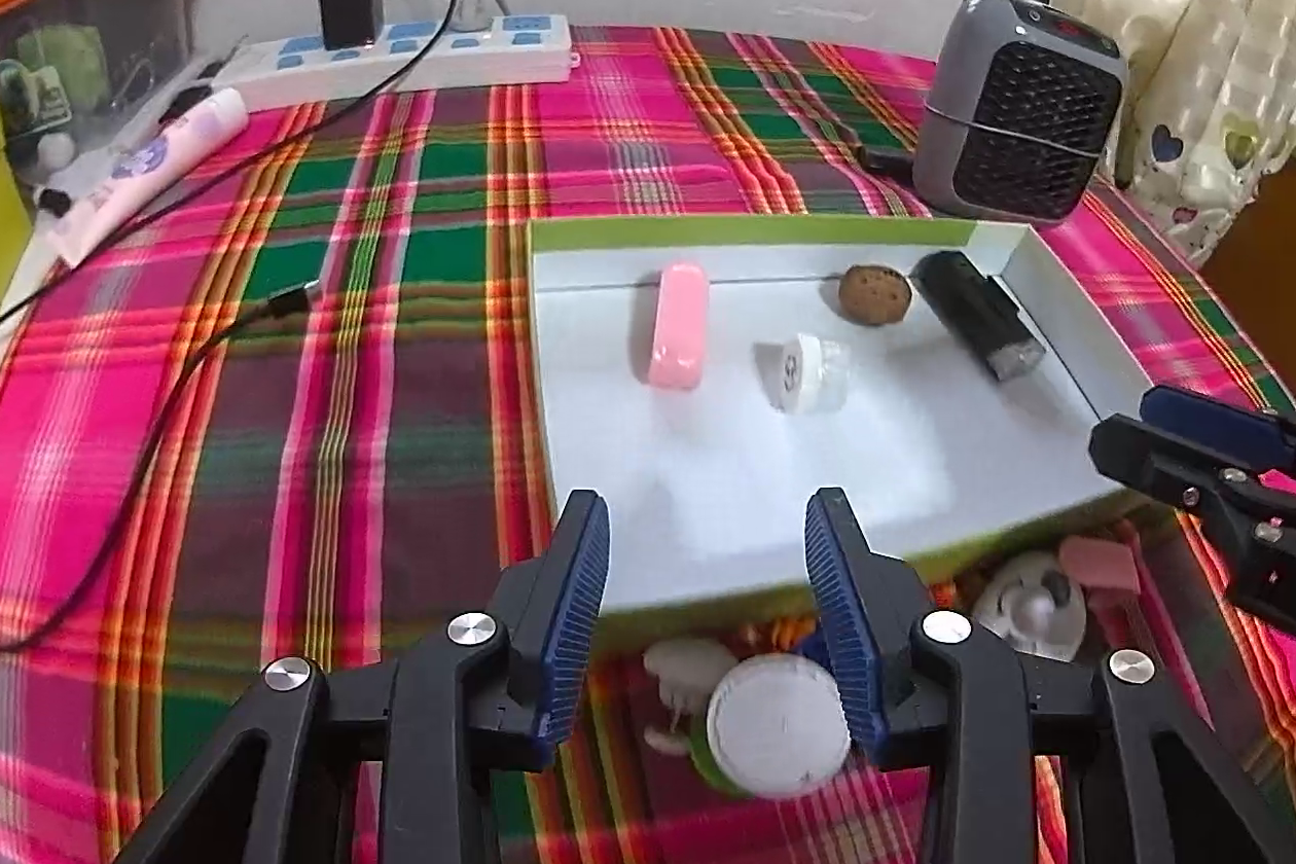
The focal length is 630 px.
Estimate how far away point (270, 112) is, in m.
0.322
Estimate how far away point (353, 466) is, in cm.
17.9
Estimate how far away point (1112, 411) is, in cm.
24.1
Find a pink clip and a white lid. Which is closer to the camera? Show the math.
Pink clip: at (680, 321), depth ~ 21.4 cm
White lid: at (777, 729), depth ~ 12.2 cm
Compare the depths: 12.2 < 21.4
Closer: white lid
